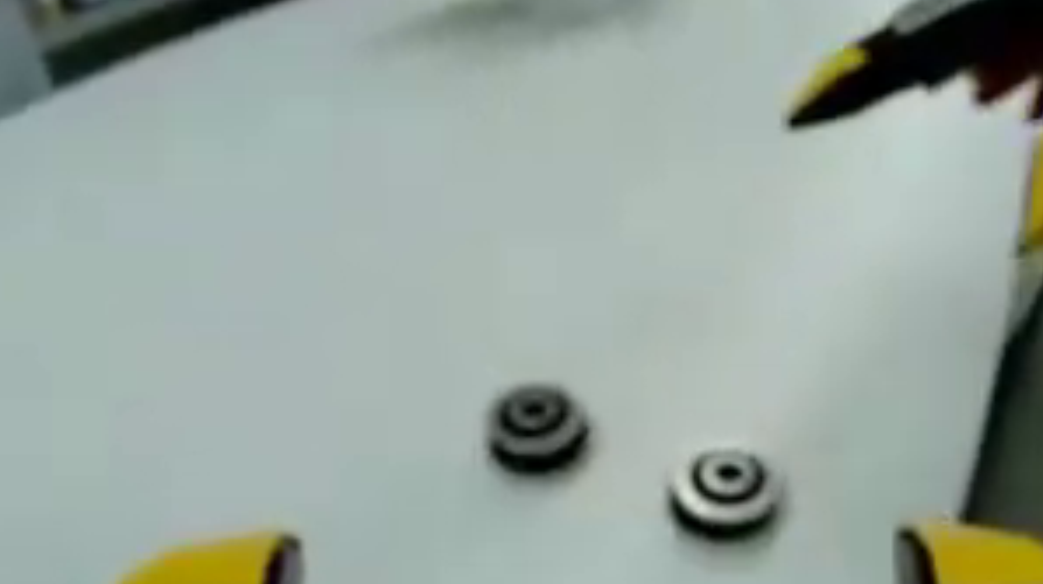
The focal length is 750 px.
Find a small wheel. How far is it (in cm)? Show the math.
Pixel: (537, 428)
Opposite edges: (488, 430), (589, 430)
Size in pixels = 589 − 488 = 101 px
True size ≈ 4.2 cm
Depth = focal length × true size / size in pixels = 750 × 4.2 / 101 = 31.2 cm
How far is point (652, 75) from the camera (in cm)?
71.9
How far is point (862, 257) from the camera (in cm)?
41.9
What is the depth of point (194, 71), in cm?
90.0
